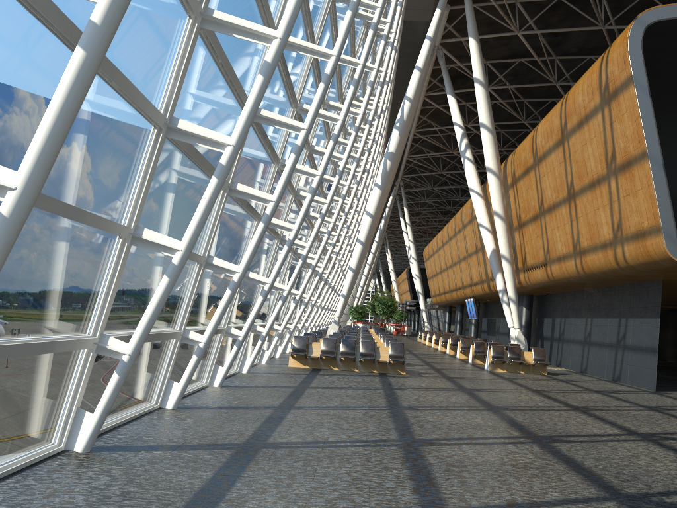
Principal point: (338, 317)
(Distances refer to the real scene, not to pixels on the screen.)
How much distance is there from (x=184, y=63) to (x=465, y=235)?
28.1m

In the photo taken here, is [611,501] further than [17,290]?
Yes

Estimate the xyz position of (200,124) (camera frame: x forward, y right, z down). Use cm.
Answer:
(675, -160, -223)

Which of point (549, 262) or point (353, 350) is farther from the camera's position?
point (549, 262)

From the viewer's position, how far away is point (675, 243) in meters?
12.3

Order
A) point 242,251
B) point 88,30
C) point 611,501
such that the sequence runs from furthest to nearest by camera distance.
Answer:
point 242,251
point 611,501
point 88,30

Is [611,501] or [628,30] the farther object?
[628,30]

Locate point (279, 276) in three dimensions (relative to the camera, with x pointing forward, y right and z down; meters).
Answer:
(15.91, -1.60, -1.12)

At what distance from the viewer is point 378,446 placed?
6.81m

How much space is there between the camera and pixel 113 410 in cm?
693

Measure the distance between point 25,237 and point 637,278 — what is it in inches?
623

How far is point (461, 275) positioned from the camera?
35.7m

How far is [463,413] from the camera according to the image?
9691 mm

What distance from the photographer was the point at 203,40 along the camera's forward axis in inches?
239

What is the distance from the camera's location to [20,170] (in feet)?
9.65

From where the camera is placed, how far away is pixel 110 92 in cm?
465

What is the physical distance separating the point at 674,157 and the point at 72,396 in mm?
18759

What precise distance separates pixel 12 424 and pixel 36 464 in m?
0.58

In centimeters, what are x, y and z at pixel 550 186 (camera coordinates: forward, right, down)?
(1813, 659, -408)

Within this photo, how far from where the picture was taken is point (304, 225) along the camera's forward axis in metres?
17.4

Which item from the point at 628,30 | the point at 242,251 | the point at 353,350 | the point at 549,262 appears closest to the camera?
the point at 242,251

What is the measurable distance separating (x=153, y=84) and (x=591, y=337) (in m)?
18.6

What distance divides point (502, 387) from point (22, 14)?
41.8 feet
